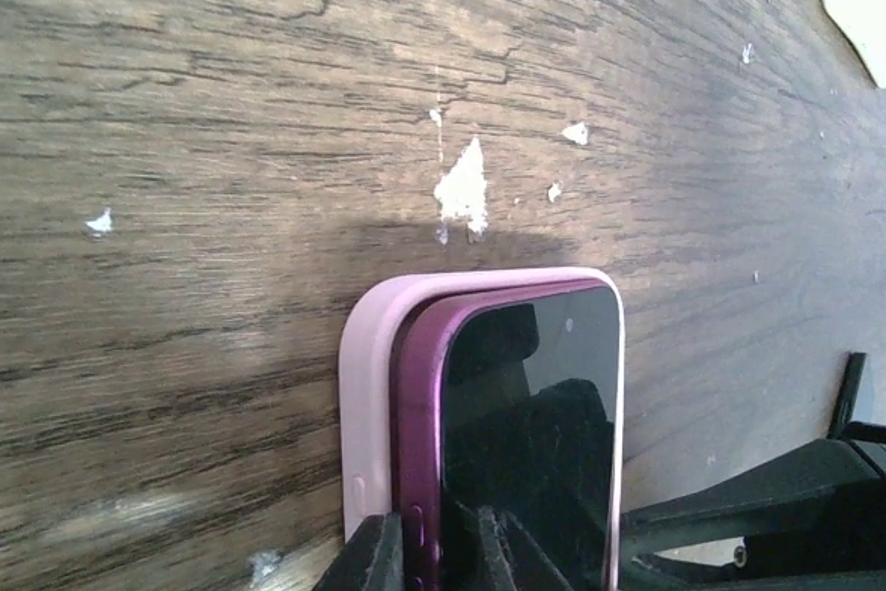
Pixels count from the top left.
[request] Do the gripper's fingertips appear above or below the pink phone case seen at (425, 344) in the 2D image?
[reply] Below.
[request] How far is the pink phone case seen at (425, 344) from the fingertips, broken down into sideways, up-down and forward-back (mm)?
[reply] Left 2 mm; up 33 mm; forward 7 mm.
